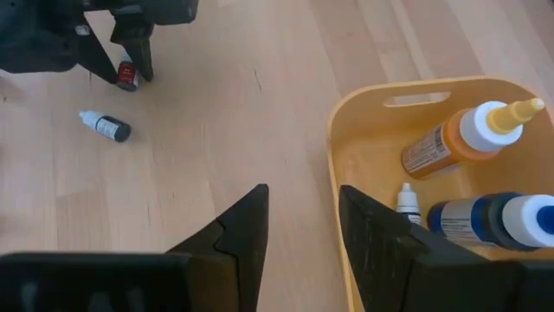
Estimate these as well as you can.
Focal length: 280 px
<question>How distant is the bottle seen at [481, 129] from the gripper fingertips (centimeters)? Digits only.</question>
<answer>12</answer>
